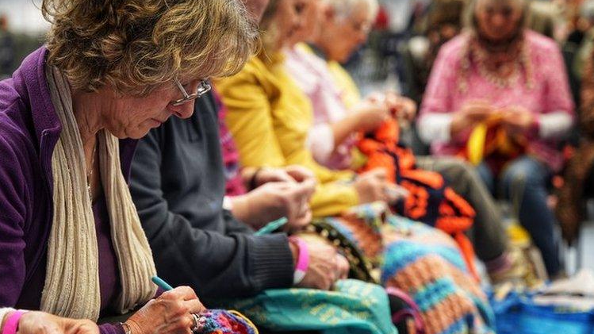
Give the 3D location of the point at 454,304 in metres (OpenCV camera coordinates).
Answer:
(0.43, 0.38, 2.48)

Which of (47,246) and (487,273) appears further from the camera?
(487,273)

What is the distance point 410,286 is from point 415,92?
8.08 ft

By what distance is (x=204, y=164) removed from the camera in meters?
1.87

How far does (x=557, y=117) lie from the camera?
404cm

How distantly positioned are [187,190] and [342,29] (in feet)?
6.77

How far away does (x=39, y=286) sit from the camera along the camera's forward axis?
132 centimetres

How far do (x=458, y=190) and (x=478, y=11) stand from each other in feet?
3.69

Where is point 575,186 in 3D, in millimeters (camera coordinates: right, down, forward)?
(1277, 87, 4138)

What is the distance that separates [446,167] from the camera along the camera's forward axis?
342 cm

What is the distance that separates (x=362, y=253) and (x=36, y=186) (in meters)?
1.08

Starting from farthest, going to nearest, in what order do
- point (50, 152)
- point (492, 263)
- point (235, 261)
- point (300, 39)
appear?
point (492, 263)
point (300, 39)
point (235, 261)
point (50, 152)

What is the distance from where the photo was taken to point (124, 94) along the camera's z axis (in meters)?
1.36

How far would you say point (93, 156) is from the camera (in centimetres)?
146

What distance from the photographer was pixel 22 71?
4.45ft

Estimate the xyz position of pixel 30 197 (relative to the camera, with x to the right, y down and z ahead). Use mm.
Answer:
(-379, 44, 1282)

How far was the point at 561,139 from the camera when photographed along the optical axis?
4.12 m

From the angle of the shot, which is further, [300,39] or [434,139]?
[434,139]

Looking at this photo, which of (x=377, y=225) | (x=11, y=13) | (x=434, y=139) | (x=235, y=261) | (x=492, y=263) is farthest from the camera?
(x=11, y=13)

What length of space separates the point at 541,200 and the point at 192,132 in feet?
8.01

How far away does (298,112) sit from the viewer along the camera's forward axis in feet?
9.10

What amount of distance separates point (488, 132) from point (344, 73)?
2.27 ft

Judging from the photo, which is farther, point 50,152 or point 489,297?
point 489,297
